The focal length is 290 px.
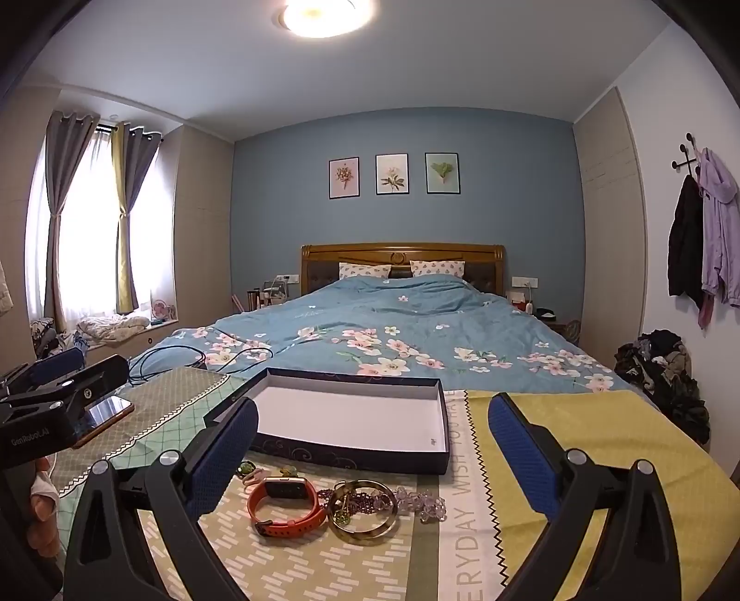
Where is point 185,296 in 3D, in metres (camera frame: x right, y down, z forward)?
(-1.734, -0.220, 2.241)

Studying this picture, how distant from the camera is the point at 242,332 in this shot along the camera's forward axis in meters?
1.210

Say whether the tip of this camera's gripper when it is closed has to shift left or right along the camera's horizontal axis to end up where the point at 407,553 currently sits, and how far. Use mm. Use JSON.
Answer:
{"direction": "right", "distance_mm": 27}

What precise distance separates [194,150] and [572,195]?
3.650 meters

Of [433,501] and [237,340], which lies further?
[237,340]

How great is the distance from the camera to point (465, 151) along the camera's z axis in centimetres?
213.3

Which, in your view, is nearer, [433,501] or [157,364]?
[433,501]

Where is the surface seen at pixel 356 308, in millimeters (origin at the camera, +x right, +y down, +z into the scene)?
(-74, -57, 1400)

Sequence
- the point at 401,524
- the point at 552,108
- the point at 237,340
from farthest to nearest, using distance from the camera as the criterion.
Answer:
the point at 552,108, the point at 237,340, the point at 401,524

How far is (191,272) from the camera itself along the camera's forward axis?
2290mm

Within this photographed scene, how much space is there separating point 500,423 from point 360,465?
223mm

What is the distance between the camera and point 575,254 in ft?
6.835

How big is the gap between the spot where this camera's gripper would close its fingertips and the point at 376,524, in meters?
0.158

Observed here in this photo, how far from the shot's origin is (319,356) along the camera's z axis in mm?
750

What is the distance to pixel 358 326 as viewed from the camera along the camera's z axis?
1058 millimetres

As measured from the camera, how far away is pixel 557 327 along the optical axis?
2.156m

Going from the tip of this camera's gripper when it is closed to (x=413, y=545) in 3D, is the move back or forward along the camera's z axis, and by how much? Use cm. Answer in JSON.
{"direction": "forward", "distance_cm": 4.6}

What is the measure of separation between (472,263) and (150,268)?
2.976 meters

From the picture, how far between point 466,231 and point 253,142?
248.3 cm

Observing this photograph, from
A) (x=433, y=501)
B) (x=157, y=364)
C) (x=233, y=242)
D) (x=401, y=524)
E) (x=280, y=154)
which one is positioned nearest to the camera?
(x=401, y=524)

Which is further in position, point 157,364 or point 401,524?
point 157,364

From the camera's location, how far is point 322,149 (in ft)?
7.886

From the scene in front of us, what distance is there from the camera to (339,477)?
263 millimetres

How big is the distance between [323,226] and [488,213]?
152.0cm

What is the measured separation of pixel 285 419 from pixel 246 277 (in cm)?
282.8

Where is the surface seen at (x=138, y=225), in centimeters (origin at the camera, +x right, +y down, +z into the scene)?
(-213.8, -86.7, 185.1)

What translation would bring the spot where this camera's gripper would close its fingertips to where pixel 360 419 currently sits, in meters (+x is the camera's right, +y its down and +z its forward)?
(-0.016, 0.101, 0.249)
